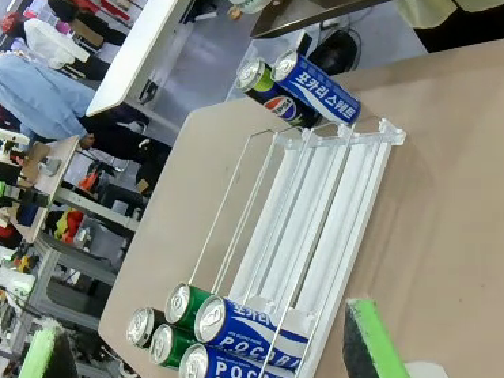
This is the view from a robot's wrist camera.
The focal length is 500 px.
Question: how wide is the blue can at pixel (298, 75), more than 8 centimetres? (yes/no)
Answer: no

